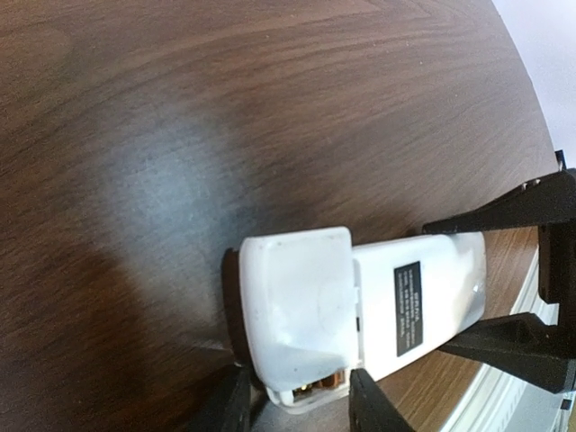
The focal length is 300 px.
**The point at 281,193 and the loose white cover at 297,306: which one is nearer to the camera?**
the loose white cover at 297,306

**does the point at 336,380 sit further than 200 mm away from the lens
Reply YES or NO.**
NO

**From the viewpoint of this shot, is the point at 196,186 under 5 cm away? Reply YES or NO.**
NO

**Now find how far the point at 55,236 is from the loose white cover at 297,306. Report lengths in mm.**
76 mm

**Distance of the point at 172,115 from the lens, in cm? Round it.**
9 cm

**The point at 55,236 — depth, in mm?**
70 mm

